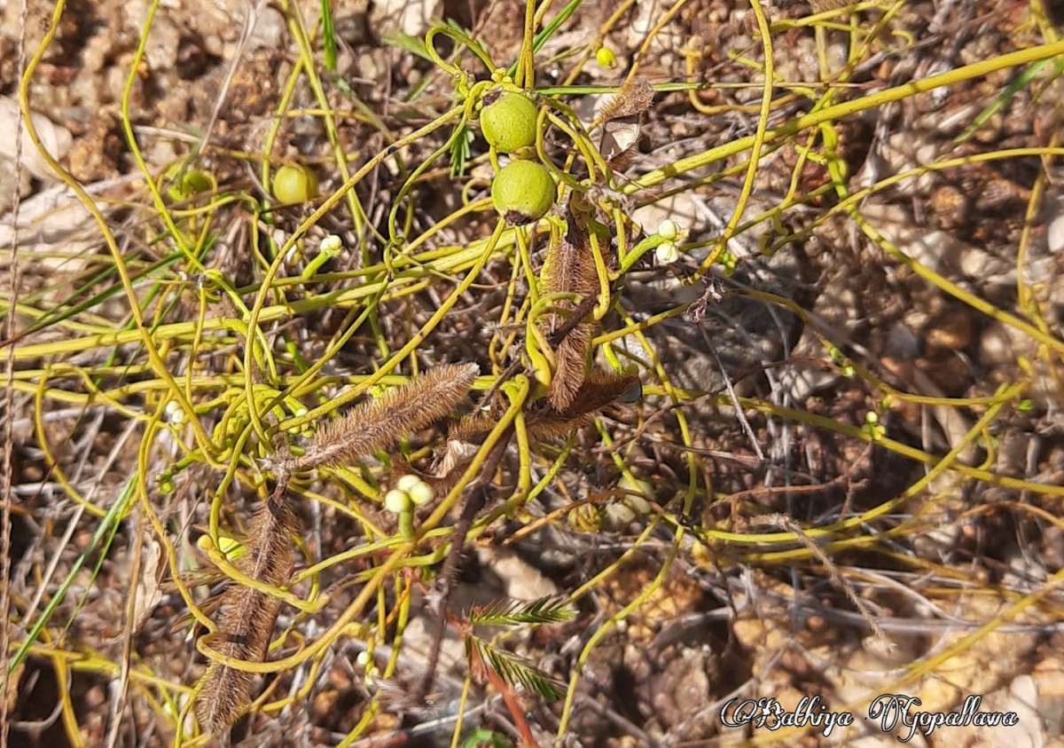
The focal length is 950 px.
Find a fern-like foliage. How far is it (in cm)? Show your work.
Position in the image: (522, 611)
Opposite edges: (469, 616), (573, 610)
Size in the image = sqrt((573 - 469)^2 + (616 - 610)^2) = 104 px
Real size: about 1.4 cm
Depth = focal length * real size / size in the image = 950 * 1.4 / 104 = 12.8 cm
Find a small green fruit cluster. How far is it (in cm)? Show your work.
Position in the image: (520, 174)
Opposite edges: (500, 88), (528, 223)
Size in the image = sqrt((528 - 500)^2 + (223 - 88)^2) = 138 px
Real size: about 1.6 cm
Depth = focal length * real size / size in the image = 950 * 1.6 / 138 = 11.0 cm
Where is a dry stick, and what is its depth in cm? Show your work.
Position in the image: (456, 556)
Opposite edges: (415, 701), (511, 426)
Size in the image = sqrt((511 - 415)^2 + (701 - 426)^2) = 291 px
Real size: about 3.2 cm
Depth = focal length * real size / size in the image = 950 * 3.2 / 291 = 10.4 cm
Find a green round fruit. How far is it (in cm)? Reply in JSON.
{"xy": [522, 192], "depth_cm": 10.6}
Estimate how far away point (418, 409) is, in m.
0.117
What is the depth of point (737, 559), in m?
0.178
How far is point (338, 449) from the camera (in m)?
0.117
